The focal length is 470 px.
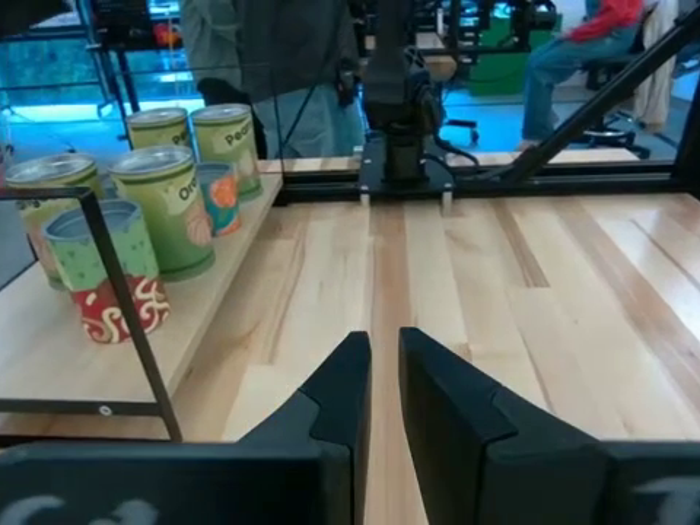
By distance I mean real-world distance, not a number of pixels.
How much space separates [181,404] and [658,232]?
0.52 metres

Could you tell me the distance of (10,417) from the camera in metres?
0.33

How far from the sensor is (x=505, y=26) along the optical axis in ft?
6.84

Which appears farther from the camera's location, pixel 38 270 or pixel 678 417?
pixel 38 270

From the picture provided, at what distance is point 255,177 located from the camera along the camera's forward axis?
21.49 inches

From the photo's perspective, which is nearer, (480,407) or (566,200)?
(480,407)

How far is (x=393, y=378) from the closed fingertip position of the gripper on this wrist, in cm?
25.6

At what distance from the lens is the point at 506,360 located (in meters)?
0.37

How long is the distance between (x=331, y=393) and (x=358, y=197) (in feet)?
1.91

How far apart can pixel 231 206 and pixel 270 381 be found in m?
0.19

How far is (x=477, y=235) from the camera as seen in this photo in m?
0.54

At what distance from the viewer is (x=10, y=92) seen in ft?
11.76

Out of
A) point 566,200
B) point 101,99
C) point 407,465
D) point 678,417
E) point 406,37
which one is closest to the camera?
point 407,465

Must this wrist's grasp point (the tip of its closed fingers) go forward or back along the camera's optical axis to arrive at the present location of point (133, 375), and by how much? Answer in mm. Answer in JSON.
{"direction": "forward", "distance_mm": 192}

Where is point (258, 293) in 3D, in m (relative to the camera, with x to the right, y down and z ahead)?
(-0.089, 0.031, 0.461)

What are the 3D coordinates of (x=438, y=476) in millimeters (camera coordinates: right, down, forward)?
(14, 35, 77)

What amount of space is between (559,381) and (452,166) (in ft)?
1.32

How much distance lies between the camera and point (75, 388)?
29.3cm

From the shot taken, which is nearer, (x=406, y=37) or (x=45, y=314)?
(x=45, y=314)

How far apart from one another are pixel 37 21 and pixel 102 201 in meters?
0.12

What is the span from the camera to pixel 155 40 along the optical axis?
10.849ft

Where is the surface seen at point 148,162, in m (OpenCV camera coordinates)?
(-0.159, -0.079, 0.368)

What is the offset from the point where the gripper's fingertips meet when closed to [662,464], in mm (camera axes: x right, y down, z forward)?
(17, -5, -74)

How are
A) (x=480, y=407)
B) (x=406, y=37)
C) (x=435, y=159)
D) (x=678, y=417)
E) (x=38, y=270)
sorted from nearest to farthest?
(x=480, y=407)
(x=678, y=417)
(x=38, y=270)
(x=406, y=37)
(x=435, y=159)

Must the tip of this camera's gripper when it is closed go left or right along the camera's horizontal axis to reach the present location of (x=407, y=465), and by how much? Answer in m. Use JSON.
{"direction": "right", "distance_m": 0.028}

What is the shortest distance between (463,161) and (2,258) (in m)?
2.41

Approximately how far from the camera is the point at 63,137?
3492 mm
